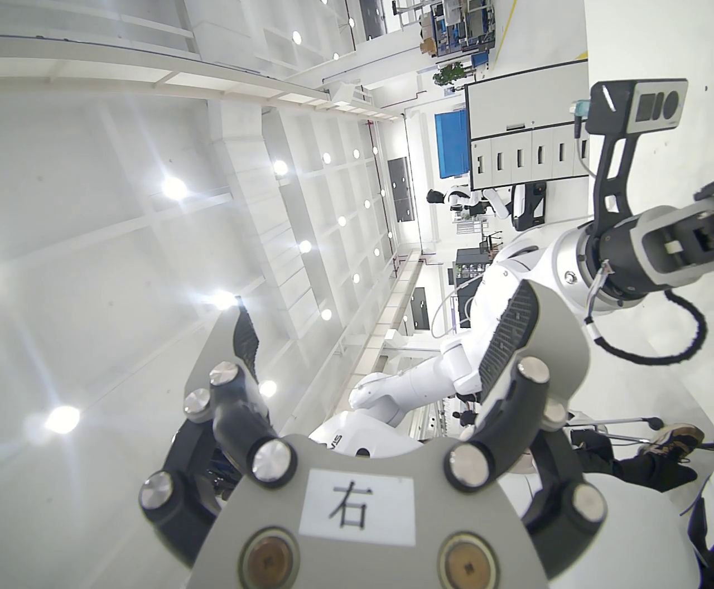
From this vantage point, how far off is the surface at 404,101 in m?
5.58m, roughly.

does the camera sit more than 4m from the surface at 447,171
no

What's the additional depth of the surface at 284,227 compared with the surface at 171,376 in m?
Roughly 1.12m.

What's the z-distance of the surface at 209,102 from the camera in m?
Approximately 3.33m.

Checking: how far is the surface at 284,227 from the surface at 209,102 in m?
They're about 1.87m apart.

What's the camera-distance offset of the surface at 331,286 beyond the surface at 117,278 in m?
2.46m.

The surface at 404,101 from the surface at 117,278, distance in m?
Roughly 5.95m in a straight line.

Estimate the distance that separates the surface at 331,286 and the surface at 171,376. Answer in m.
Straight line: 2.87m.

